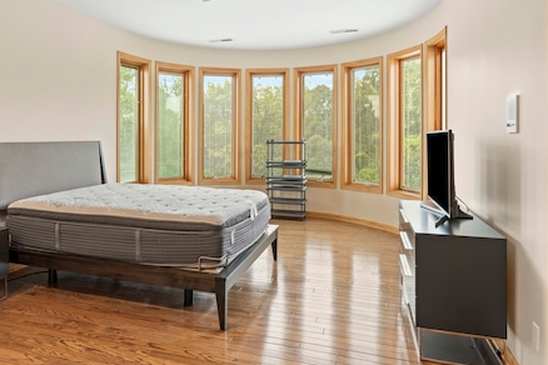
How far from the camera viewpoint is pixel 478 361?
2.53 m

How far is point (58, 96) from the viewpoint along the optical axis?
4.10m

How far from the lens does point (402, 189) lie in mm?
5765

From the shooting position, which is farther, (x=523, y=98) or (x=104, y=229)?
(x=104, y=229)

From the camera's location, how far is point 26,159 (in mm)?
3599

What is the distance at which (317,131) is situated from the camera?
6619mm

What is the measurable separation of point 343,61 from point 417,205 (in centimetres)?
340

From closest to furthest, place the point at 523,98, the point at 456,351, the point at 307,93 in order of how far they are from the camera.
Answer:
1. the point at 523,98
2. the point at 456,351
3. the point at 307,93

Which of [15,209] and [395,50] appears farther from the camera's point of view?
[395,50]

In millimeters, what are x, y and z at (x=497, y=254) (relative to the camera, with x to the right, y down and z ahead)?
(1196, 380, 2376)

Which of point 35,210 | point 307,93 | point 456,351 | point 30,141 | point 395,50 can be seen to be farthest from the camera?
point 307,93

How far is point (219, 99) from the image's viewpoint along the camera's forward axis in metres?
6.65

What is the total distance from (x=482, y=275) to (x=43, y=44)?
427 cm

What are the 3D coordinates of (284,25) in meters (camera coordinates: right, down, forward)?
(0.13, -2.00, 5.06)

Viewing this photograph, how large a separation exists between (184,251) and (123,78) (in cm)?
348

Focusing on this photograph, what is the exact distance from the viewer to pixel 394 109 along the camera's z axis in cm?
571

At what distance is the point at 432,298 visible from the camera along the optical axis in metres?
2.44

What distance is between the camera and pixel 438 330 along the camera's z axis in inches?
96.3

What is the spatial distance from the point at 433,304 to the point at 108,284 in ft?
8.44

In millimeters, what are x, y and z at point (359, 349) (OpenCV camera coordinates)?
(503, 999, 2594)

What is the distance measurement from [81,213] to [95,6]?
2.46m

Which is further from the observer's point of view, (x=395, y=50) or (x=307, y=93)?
(x=307, y=93)

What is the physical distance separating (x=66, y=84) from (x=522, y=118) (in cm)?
416
